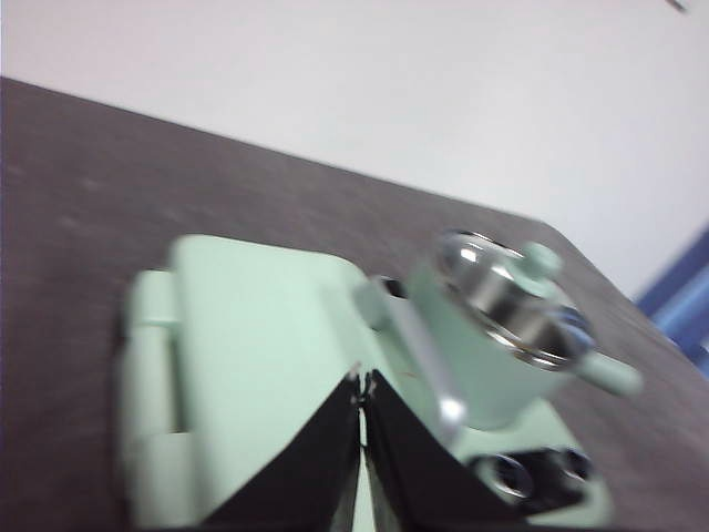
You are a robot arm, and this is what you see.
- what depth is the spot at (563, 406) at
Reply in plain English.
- Approximately 59.8 cm.
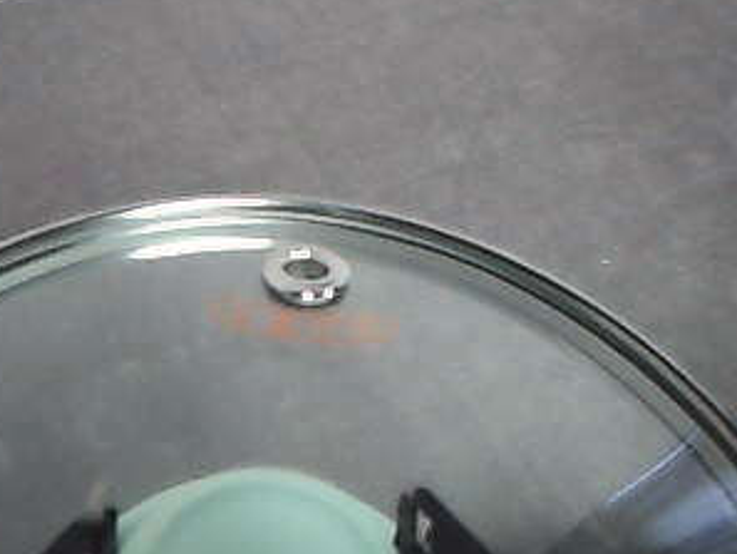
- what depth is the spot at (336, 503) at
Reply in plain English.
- Approximately 11.2 cm.
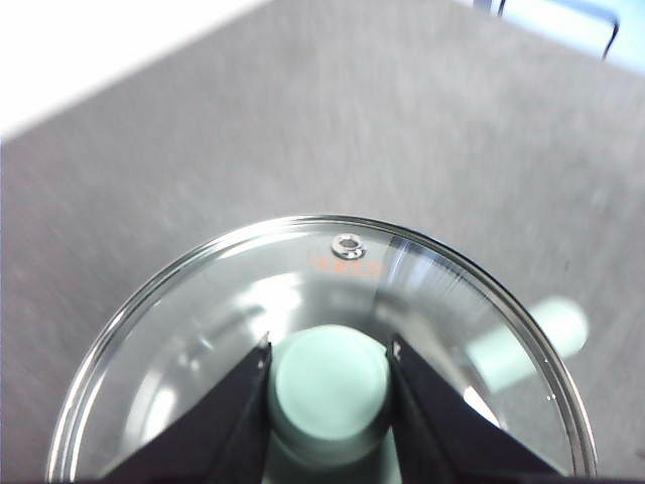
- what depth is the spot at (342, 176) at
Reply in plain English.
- Approximately 48.0 cm.
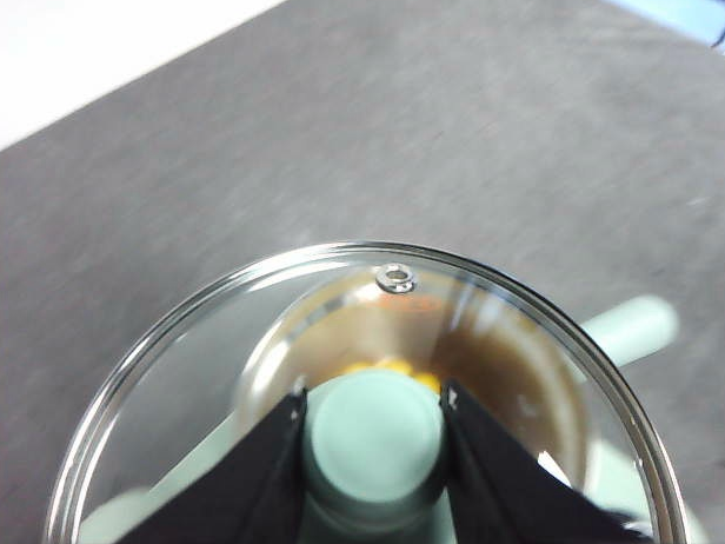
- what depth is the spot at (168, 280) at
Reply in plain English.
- Approximately 43.0 cm.
